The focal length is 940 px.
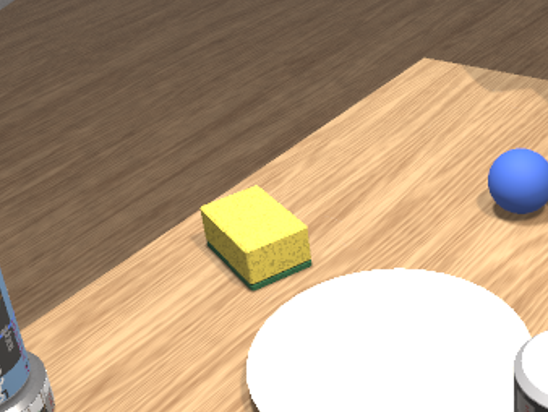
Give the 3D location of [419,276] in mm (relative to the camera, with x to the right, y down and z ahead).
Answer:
(113, 54, 730)

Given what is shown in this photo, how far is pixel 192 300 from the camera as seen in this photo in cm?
77.0

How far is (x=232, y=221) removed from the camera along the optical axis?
788 mm

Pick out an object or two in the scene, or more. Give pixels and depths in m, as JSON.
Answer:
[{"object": "sponge", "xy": [256, 237], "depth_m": 0.762}]

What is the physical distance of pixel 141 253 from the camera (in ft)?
2.754

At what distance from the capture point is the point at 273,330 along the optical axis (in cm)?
69.8

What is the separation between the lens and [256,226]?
0.777 m

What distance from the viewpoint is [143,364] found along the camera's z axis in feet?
2.331

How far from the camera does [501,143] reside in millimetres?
927

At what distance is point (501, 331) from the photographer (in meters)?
0.666

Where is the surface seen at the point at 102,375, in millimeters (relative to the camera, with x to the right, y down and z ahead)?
(-125, 123, 706)
